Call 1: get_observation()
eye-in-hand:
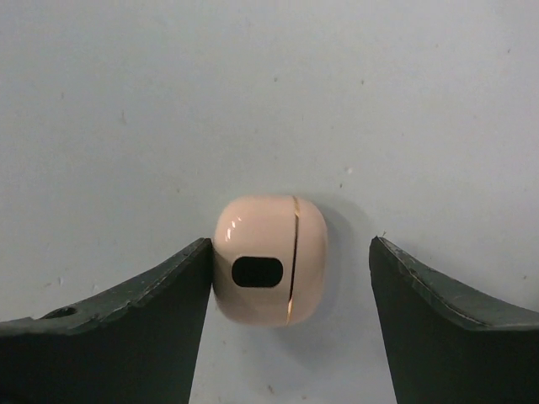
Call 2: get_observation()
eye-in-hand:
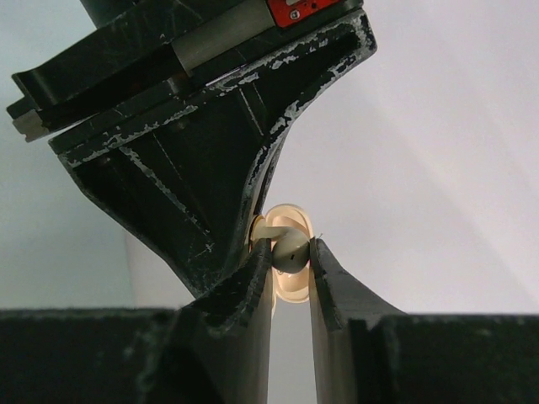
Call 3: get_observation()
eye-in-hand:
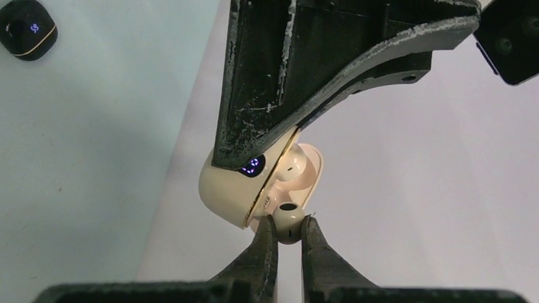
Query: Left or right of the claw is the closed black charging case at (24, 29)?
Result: left
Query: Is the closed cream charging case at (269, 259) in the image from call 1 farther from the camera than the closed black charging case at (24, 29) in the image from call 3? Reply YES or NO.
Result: NO
